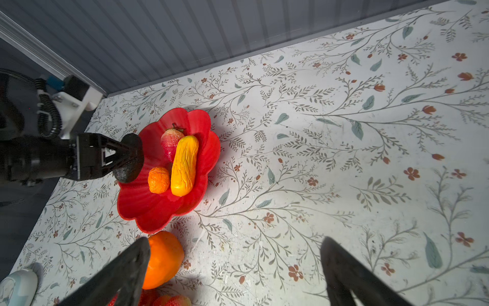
the red scalloped fruit bowl at (153, 208) z-depth: 35.0 centimetres
the yellow oblong fruit at (187, 147)_width: 4.4 centimetres
the yellow oblong fruit at (187, 147) length: 11.6 centimetres
closer: the yellow oblong fruit at (187, 147) or the big orange at (167, 256): the big orange
